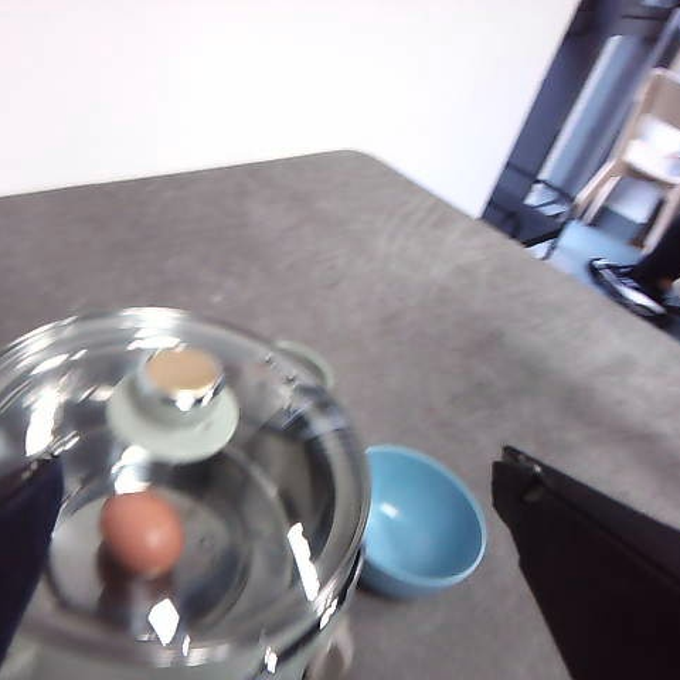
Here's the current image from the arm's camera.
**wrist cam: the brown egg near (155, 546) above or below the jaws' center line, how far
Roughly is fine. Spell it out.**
seven inches down

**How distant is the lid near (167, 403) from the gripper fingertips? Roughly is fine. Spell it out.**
eight inches

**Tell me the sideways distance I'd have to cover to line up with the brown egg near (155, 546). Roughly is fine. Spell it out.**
three inches to the left

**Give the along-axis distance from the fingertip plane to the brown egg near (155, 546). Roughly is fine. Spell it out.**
eight inches

